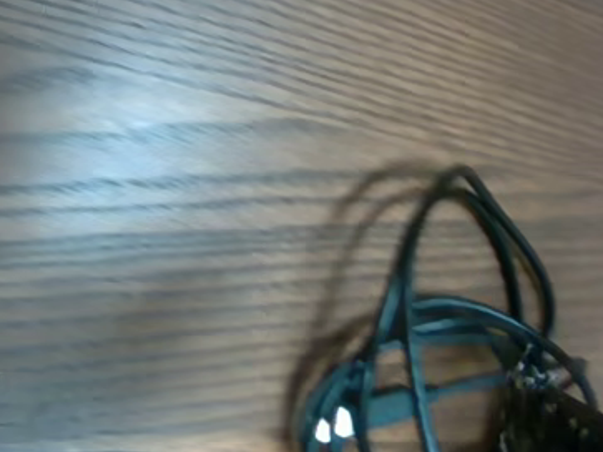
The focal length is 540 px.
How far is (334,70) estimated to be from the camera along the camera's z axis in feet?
0.676

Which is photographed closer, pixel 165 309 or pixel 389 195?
pixel 165 309

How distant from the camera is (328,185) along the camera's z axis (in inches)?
8.28

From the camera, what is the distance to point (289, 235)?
0.204 m

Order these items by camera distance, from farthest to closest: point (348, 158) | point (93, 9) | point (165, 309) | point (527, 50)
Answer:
point (527, 50), point (348, 158), point (165, 309), point (93, 9)

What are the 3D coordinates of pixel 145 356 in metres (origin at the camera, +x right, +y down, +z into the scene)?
(-0.054, 0.045, 0.182)

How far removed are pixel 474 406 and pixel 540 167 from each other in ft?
0.385

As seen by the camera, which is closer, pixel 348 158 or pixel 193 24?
pixel 193 24

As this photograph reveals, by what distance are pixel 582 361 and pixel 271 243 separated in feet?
0.643

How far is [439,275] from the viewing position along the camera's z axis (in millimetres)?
243

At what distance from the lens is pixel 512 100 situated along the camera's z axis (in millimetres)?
253

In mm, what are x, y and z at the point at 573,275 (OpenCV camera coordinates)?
(138, 25, 287)

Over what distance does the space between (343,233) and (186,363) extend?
7.7 centimetres

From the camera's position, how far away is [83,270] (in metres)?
0.169

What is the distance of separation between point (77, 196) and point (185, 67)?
0.184 feet

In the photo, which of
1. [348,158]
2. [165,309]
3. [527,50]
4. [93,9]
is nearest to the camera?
[93,9]

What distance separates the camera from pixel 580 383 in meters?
0.293

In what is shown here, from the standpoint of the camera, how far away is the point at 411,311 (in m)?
0.232

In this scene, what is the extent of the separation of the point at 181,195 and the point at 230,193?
0.058ft

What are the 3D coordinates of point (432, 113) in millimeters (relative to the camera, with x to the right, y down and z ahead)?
(55, -47, 231)

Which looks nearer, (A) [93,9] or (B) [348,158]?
(A) [93,9]

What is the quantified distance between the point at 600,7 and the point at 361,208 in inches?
6.69

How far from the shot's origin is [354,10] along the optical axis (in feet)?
0.682
